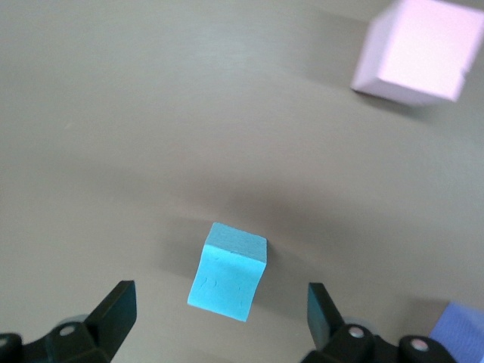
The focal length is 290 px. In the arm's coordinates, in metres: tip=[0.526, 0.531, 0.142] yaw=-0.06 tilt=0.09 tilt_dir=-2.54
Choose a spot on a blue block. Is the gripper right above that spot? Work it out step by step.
Blue block: at (234, 253)
Where the gripper would land: (242, 214)
Gap right in the image ≈ -0.003 m
Gap up in the image ≈ -0.019 m
Image right, in the arm's axes = (cos(yaw), sin(yaw)) = (cos(-0.06), sin(-0.06)) = (0.998, -0.060)
Image up, in the arm's axes = (-sin(yaw), cos(yaw)) = (0.060, 0.998)
Move = gap right * image right + gap up * image up = -0.003 * (0.998, -0.060) + (-0.019) * (0.060, 0.998) = (-0.004, -0.019) m
New position = tip + move = (0.526, 0.531) + (-0.004, -0.019) = (0.522, 0.512) m
Distance to move = sqrt((-0.004)^2 + (-0.019)^2) = 0.019 m
Lined up (within 0.02 m)? 0.019 < 0.02, so yes
